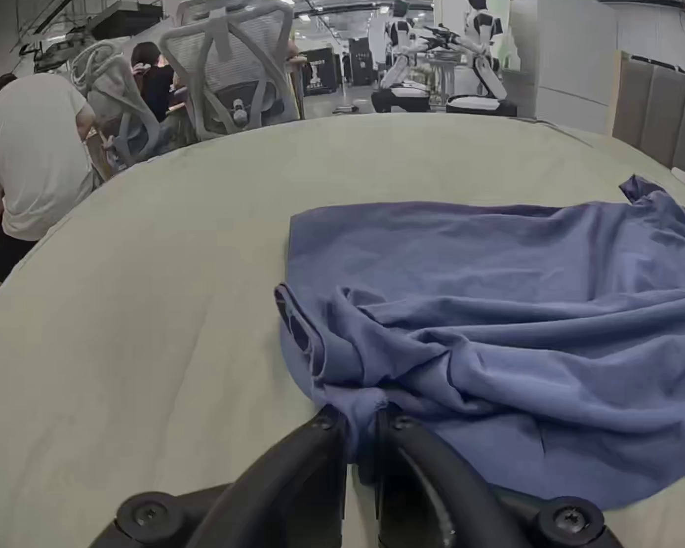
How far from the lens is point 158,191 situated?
0.468m

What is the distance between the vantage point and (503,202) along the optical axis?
0.271 m

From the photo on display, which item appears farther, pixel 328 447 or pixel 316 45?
pixel 316 45

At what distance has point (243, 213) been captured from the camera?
1.026 feet

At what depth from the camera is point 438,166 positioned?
0.366 m

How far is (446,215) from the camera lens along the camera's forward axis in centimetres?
22.7

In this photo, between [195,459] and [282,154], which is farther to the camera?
[282,154]

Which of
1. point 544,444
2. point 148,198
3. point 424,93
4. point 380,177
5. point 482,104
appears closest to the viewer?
point 544,444

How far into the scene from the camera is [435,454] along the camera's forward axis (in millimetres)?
67

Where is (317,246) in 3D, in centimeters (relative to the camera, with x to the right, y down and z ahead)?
(-1.9, -2.2, 21.6)

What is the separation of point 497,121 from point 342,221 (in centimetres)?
72.4

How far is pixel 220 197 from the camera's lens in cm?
36.6

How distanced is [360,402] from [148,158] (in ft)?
5.477

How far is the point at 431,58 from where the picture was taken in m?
2.633

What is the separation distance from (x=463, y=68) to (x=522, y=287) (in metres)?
3.429

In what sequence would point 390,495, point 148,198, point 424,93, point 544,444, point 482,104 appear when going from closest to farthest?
point 390,495 < point 544,444 < point 148,198 < point 482,104 < point 424,93

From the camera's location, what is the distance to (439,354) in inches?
4.83

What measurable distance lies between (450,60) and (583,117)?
164.8cm

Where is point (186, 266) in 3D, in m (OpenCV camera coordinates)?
(-0.149, -0.008, 0.245)

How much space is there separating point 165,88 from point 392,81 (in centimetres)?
277.1

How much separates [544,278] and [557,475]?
0.131m

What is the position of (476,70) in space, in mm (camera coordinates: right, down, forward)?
(1278, -2036, 2103)

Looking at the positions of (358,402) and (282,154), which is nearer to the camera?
(358,402)
